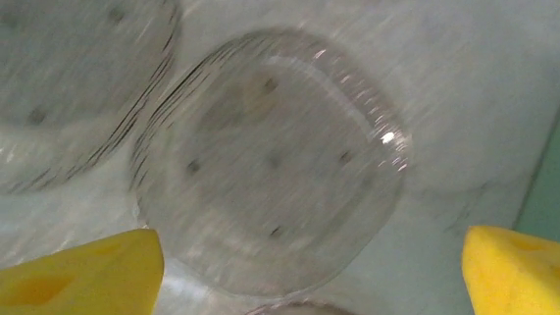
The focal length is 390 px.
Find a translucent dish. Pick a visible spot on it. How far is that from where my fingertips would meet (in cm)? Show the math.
Where the fingertips would meet: pixel (311, 247), depth ~ 9.3 cm
Translucent dish: pixel (270, 174), depth ~ 22.8 cm
Forward = object depth - fingertip depth = 22.8 - 9.3 = 13.5 cm
Right of the fingertips ~ -2.3 cm
Down from the fingertips ~ 0.8 cm
Total distance = sqrt(forward**2 + right**2 + down**2) = sqrt(13.5**2 + (-2.3)**2 + 0.8**2) = 13.7 cm
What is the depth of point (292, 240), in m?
0.239
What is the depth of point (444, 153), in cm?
26.1
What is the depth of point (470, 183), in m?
0.272
